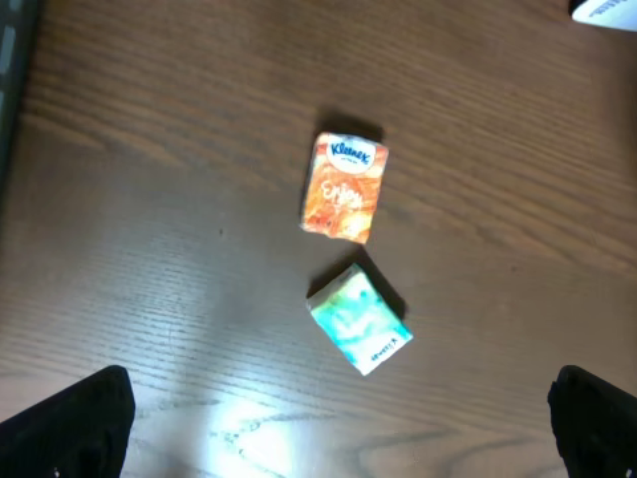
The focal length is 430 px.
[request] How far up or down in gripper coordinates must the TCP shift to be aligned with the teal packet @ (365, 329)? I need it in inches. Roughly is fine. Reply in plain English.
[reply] Move 5in down.
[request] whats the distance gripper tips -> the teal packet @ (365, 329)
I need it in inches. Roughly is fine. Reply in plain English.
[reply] 10in in a straight line.
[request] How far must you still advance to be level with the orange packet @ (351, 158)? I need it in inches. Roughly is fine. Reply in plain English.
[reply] 9in forward.
